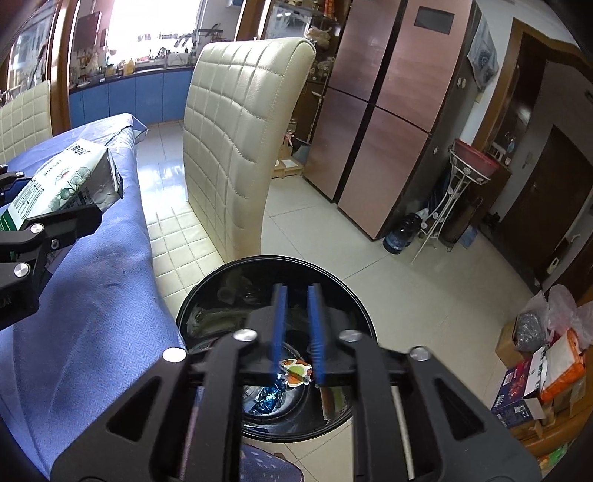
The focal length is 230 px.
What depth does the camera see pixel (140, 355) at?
11.2 cm
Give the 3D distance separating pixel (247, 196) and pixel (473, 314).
170.8 cm
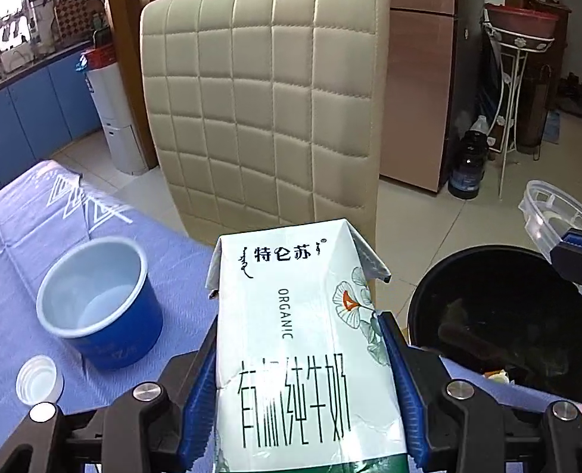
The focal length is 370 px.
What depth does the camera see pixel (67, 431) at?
6.5 cm
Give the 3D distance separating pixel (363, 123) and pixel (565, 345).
35.0 cm
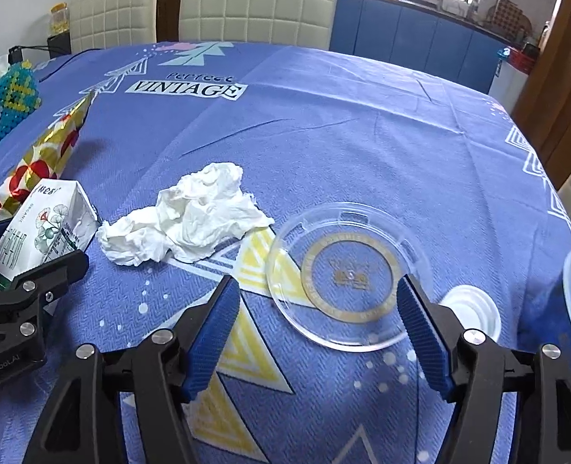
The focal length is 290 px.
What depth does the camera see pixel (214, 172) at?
16.5 cm
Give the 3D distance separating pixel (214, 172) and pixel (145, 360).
12.1 cm
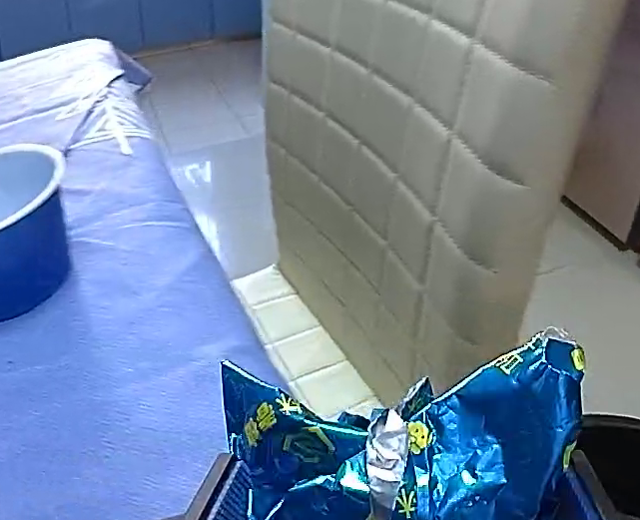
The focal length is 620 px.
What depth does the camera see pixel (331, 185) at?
57.4 cm
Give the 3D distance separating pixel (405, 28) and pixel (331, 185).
18.7 cm
